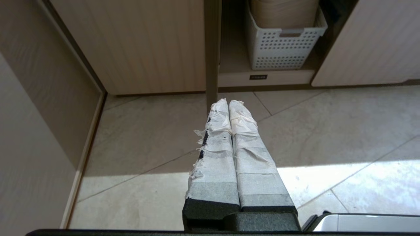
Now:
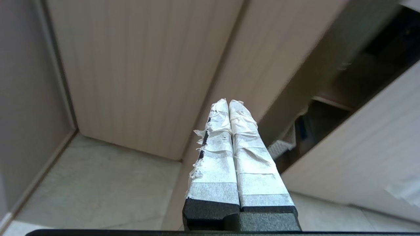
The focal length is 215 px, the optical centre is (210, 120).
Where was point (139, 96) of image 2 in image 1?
[142, 22]
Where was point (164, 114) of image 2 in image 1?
[174, 36]
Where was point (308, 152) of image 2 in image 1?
[344, 23]
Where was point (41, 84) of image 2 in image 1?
[48, 42]
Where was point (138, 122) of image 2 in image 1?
[153, 57]
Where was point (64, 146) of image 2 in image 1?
[99, 110]
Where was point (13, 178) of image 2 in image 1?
[66, 139]
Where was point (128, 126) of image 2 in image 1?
[146, 66]
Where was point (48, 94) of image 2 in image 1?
[61, 55]
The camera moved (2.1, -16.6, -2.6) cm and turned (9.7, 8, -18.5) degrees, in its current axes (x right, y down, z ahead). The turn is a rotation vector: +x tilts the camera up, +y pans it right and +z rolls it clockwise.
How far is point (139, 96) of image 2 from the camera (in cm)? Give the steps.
Same point in image 1: (142, 22)
Lens distortion: small
Without the rotation = (142, 22) rotated by (-9.7, -8, 18.5) degrees = (143, 39)
Parallax in y = 39 - 96 = -57 px
Pixels from centre = 39 - 120 = -81 px
Depth = (focal length * move down - pixels from centre * move ahead) / parallax = (215 * (-16.6) - (-81) * (-2.6)) / (-57) = (-3569 - 210.6) / (-57) = -3779.6 / (-57) = 66.3 cm
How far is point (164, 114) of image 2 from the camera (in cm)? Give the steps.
Same point in image 1: (174, 36)
Lens distortion: small
Without the rotation = (174, 36) rotated by (-9.7, -8, 18.5) degrees = (168, 62)
Parallax in y = 62 - 114 = -52 px
Pixels from centre = 62 - 120 = -58 px
Depth = (focal length * move down - pixels from centre * move ahead) / parallax = (215 * (-16.6) - (-58) * (-2.6)) / (-52) = (-3569 - 150.8) / (-52) = -3719.8 / (-52) = 71.5 cm
